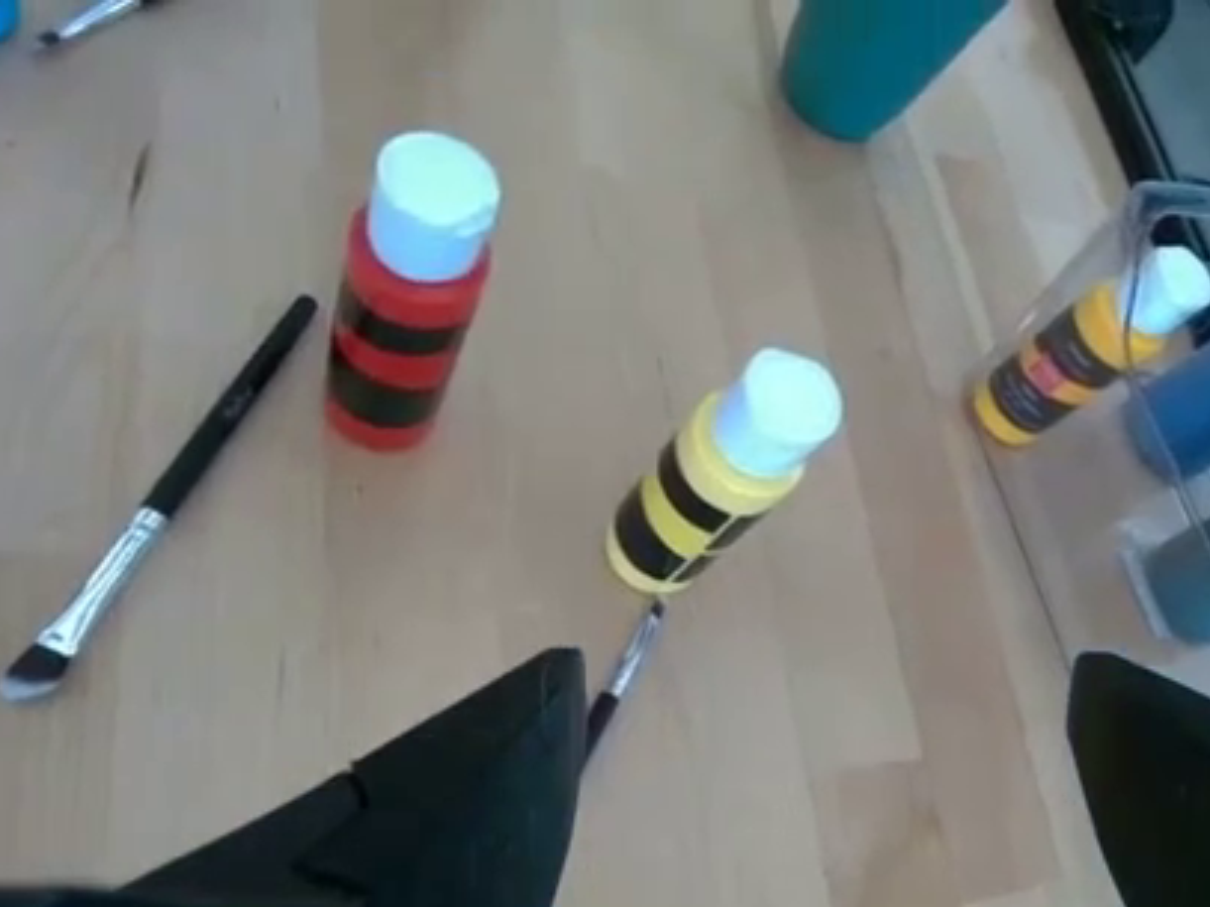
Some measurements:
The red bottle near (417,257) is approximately 0.030 m in width.
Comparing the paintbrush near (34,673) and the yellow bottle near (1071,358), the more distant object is the yellow bottle.
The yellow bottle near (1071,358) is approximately 0.031 m in width.
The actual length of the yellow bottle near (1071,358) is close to 0.103 m.
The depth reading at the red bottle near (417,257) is 0.220 m.
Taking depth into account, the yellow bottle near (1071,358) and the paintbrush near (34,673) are 0.335 m apart.
